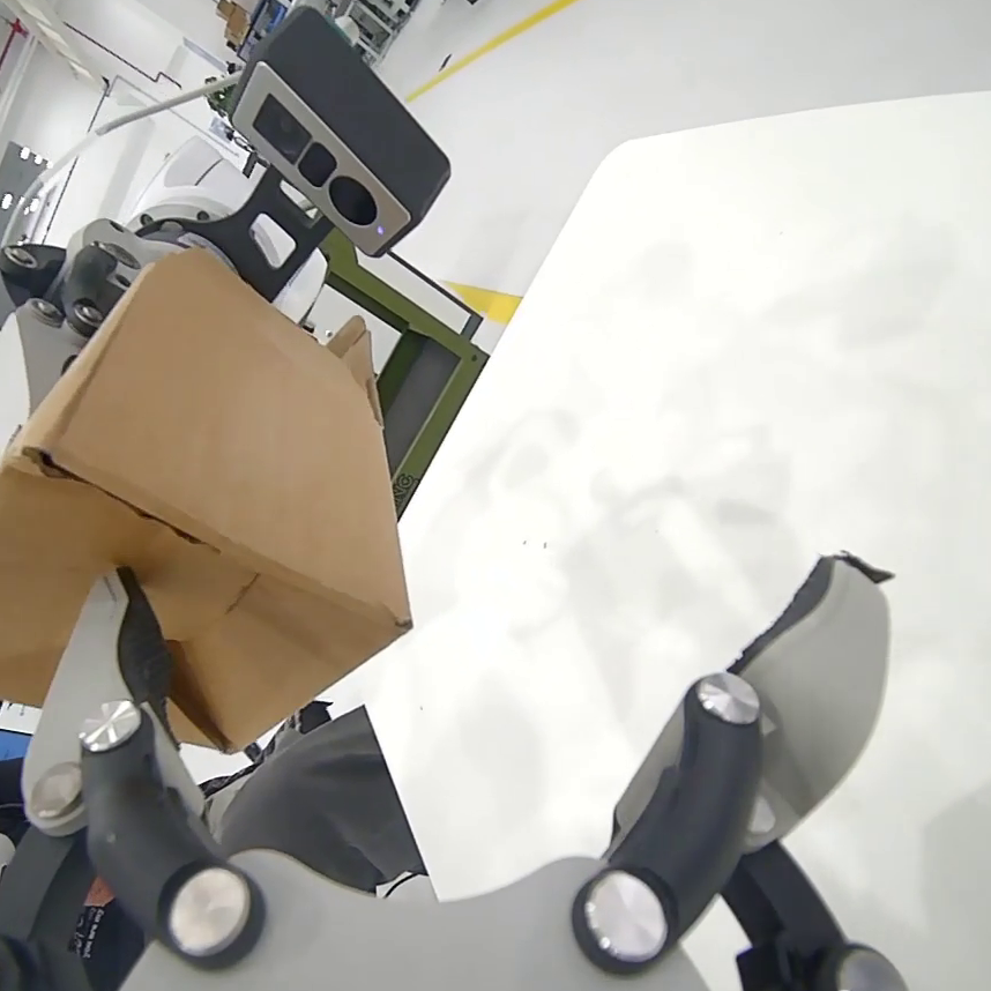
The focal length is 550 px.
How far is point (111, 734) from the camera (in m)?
0.08
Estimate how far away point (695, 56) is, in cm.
139.9
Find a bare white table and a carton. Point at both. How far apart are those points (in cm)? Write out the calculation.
Bare white table: pixel (878, 351), depth ≈ 26.7 cm
Carton: pixel (218, 467), depth ≈ 11.7 cm
Offset in the image plane ≈ 27.9 cm
Depth offset = 26.7 - 11.7 = 15.0 cm
Distance = √(offset in the image plane² + depth offset²) = √(27.9² + 15.0²) = 31.7 cm
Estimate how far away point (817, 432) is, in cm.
28.2
